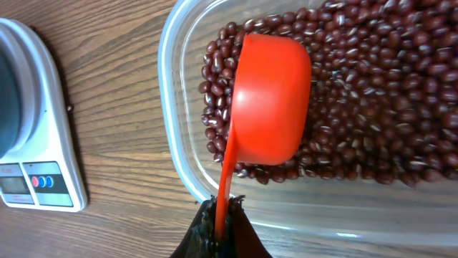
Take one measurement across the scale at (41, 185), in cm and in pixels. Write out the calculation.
Actual size ~ 19.4 cm
Edges: (43, 43), (43, 209)
Size in the image = 209 - 43 = 166 px
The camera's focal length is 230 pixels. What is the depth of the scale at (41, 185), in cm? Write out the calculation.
Depth = focal length * actual size / size in the image = 230 * 19.4 / 166 = 26.9 cm
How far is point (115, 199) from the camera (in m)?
0.249
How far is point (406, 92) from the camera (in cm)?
11.3
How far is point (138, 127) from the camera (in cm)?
22.2
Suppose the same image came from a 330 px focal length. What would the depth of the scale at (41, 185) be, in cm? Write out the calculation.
Depth = focal length * actual size / size in the image = 330 * 19.4 / 166 = 38.6 cm
